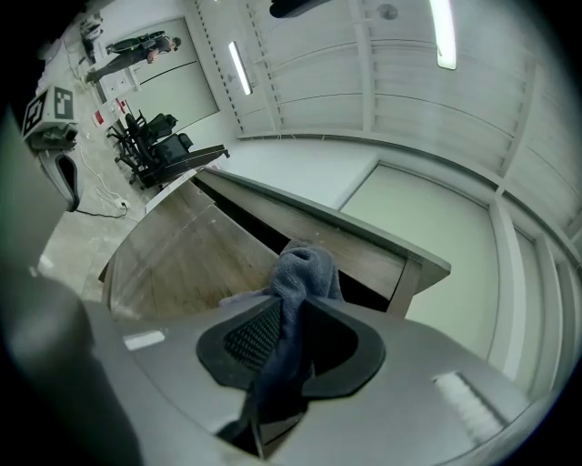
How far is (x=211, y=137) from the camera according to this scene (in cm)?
283.6

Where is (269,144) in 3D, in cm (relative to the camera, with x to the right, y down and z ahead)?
(-49.5, -168.3, 237.7)

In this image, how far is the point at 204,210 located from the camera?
0.28 meters

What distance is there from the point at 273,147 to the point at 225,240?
2461 mm

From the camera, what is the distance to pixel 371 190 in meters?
1.20

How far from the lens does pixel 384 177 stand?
4.240 feet

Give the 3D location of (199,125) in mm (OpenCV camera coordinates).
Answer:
(-2385, -2641, 2491)

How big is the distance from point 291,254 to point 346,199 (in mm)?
1176

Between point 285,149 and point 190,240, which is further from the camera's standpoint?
point 285,149

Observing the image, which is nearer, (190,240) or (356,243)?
(356,243)

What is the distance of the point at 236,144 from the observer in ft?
10.53

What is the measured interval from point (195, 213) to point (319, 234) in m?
0.30

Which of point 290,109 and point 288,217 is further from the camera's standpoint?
point 290,109

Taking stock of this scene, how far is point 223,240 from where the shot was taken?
0.655ft

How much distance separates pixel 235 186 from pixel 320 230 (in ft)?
0.84

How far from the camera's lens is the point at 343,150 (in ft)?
5.12

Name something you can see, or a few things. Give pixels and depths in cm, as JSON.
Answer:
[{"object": "cloth", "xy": [302, 274], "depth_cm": 10.3}, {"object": "door", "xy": [183, 265], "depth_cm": 18.5}]

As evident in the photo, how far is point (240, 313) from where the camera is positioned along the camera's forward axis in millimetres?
71
